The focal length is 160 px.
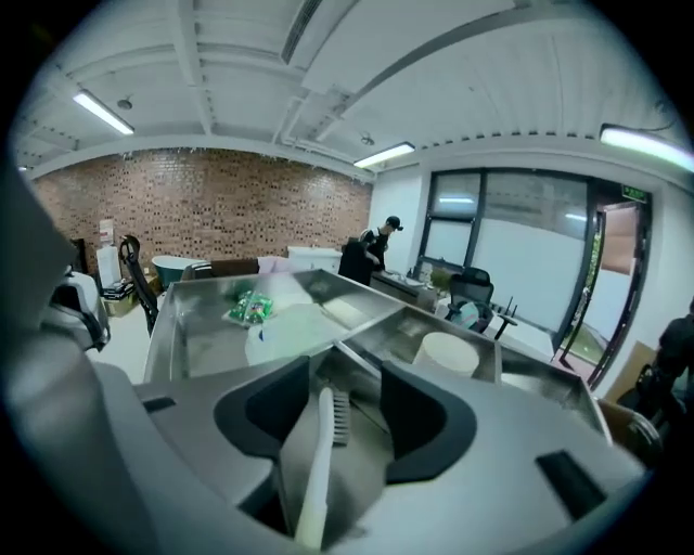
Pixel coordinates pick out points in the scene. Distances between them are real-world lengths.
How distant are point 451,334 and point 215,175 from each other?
3607 millimetres

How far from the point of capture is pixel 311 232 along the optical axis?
10.968 feet

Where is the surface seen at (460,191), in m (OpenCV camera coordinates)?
(1.937, -1.442, 2.253)

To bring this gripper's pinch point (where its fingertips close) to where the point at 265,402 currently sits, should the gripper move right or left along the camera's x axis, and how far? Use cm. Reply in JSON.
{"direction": "left", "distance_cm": 2.5}

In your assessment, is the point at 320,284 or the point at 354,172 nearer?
the point at 320,284

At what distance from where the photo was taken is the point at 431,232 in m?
2.802

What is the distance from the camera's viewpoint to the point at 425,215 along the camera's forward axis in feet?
9.062

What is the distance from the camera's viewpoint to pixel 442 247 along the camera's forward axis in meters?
2.627

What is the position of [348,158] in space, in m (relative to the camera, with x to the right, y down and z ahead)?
(0.066, -2.252, 2.741)

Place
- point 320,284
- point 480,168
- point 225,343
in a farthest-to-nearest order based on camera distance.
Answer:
point 480,168 → point 320,284 → point 225,343

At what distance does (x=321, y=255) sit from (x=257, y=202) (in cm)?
157.8

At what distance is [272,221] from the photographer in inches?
114.53

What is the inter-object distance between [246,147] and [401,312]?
136.80 inches

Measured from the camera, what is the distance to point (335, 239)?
11.939ft

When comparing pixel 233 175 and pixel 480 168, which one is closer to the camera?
pixel 480 168

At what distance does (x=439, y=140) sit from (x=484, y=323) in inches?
105.82

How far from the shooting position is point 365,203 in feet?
12.037

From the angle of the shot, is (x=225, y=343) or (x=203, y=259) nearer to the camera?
(x=225, y=343)

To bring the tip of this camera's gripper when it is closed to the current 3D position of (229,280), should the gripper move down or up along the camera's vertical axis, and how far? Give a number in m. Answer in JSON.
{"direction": "up", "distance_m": 0.044}

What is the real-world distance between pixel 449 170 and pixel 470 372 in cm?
340.7

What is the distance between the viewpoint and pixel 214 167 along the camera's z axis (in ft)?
6.808

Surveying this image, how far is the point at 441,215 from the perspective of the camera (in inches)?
100.69

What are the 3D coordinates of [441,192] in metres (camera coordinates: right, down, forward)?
(1.744, -1.526, 2.529)

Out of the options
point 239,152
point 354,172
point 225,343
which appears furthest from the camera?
point 354,172

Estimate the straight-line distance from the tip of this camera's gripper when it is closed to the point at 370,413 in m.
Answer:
0.163

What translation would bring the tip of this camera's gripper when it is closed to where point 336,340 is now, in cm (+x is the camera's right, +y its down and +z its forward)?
(-0.5, 3.7, 11.5)

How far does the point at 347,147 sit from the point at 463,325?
11.285ft
